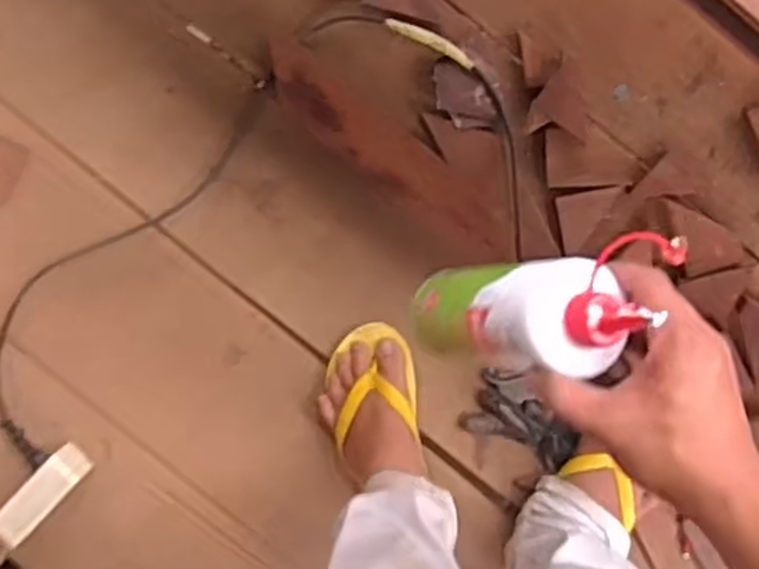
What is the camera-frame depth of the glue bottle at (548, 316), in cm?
53.6
